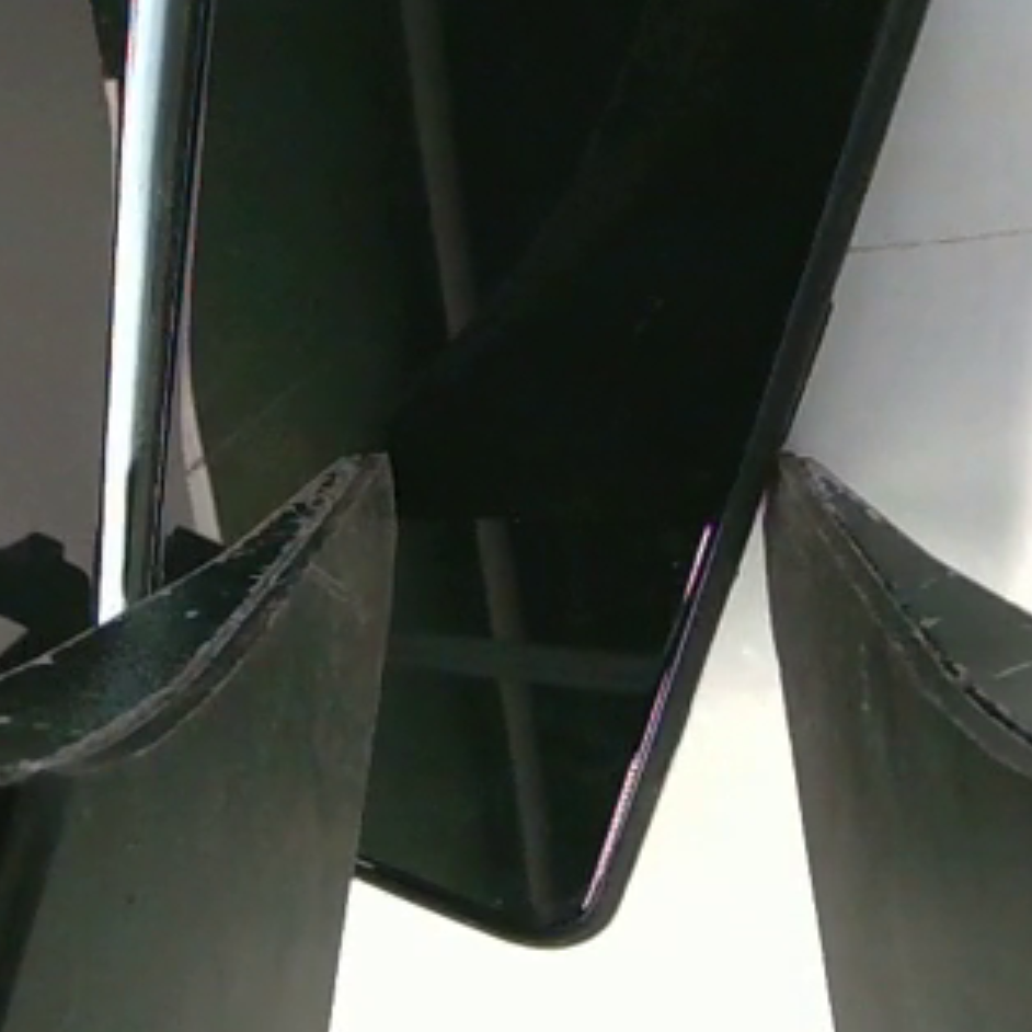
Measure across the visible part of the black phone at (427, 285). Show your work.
Actual size ≈ 7.7 cm
Edge pixels: (174, 208), (794, 396)
Apparent size = √((794 - 174)² + (396 - 208)²) = 648 px
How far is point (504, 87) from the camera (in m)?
0.137
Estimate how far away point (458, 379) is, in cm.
15.2
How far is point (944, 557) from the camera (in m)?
0.153
